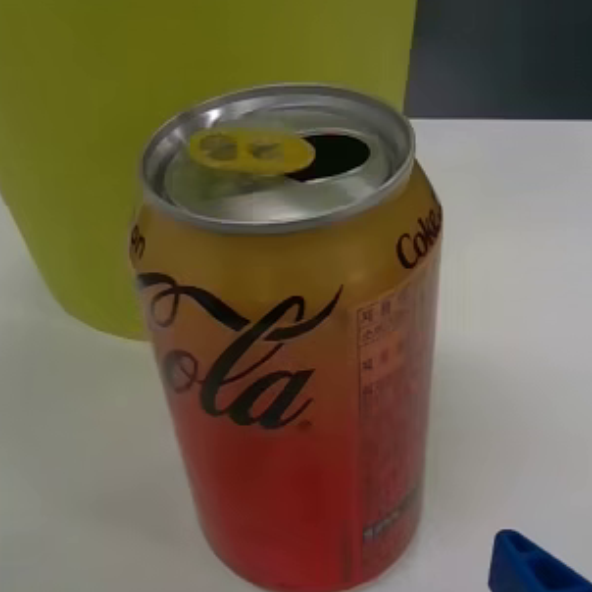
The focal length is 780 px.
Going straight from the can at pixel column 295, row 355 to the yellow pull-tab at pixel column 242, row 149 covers 41 mm.
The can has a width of 61 mm.
